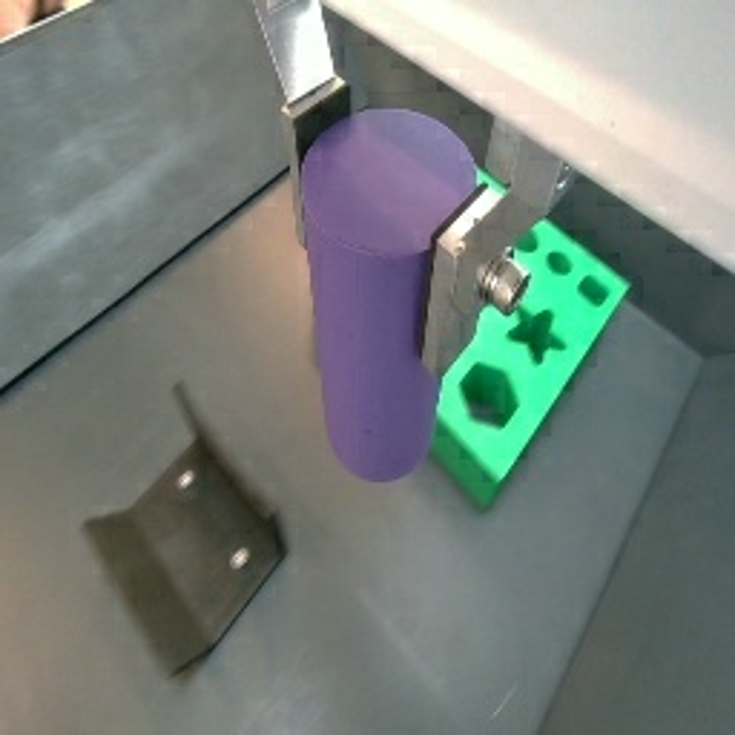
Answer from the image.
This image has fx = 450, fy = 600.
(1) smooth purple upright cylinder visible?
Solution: yes
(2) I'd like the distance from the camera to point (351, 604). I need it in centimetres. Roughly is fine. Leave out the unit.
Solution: 36
